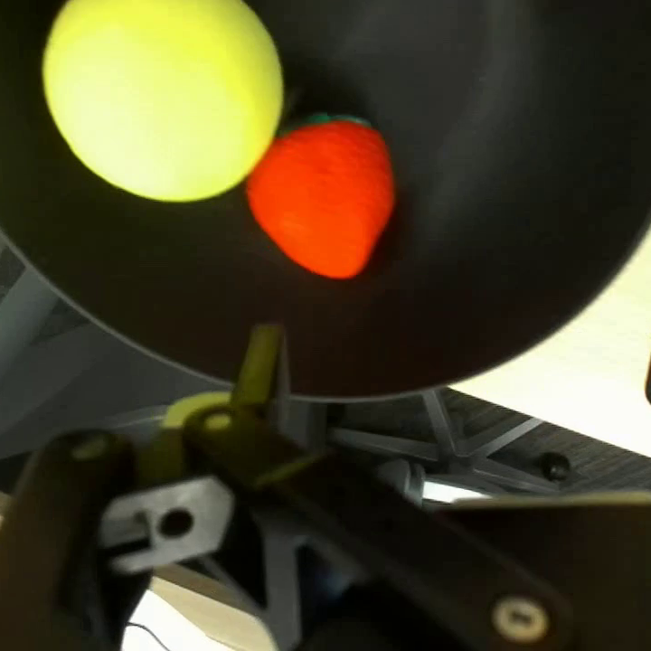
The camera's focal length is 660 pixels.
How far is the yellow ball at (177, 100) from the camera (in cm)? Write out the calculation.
Physical span ≈ 5.8 cm
Endpoints: (47, 100), (281, 100)
Apparent span = 281 − 47 = 234 px
Distance = focal length × physical span / apparent span = 660 × 5.8 / 234 = 16.4 cm
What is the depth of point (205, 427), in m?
0.113
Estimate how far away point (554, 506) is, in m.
0.096
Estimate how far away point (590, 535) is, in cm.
9.0
